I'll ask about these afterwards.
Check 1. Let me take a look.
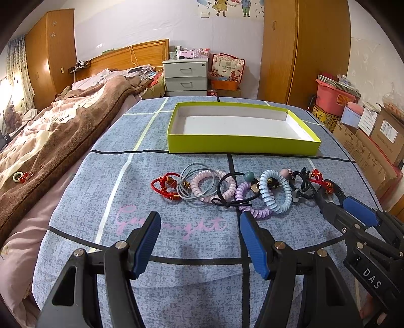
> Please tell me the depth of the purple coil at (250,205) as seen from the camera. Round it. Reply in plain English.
The purple coil at (250,205) sits about 16cm away.
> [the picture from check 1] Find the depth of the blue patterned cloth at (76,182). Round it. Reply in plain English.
I'd say 19cm.
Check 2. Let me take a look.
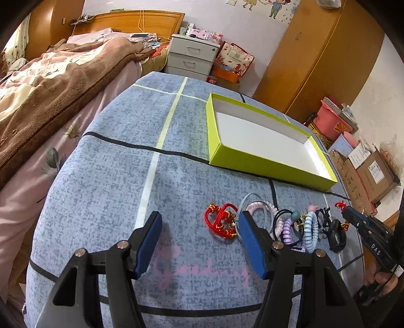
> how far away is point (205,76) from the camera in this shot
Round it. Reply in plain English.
Around 116cm.
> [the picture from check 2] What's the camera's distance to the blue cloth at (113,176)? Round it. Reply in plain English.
Roughly 14cm from the viewpoint.
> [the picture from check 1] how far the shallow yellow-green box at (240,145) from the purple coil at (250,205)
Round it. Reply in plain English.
roughly 10cm
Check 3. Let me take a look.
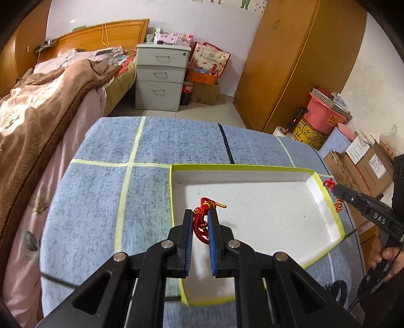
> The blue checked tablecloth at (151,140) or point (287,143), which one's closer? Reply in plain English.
The blue checked tablecloth at (151,140), it seems.
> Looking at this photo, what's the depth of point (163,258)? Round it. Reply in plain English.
That's 7cm.
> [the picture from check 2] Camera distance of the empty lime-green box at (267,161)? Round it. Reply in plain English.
It's 18cm away.
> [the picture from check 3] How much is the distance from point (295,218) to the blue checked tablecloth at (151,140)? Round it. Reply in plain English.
Best guess: 26cm.
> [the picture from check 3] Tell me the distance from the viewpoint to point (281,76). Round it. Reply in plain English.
Approximately 78cm.
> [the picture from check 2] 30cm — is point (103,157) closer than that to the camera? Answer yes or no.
yes
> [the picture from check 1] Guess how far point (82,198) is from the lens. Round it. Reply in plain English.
17cm or so.
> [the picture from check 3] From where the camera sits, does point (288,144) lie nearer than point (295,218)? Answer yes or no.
no
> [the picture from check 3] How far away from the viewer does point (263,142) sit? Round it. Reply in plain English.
About 31cm.
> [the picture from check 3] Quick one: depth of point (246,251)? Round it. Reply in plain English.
The camera is 7cm from point (246,251).
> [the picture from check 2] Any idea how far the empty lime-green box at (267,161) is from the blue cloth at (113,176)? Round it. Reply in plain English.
Roughly 17cm.
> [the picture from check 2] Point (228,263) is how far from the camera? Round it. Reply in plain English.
I'd say 12cm.
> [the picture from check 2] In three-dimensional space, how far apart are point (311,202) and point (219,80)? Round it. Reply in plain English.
Straight line: 153cm.
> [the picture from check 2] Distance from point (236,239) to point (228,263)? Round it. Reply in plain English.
3cm
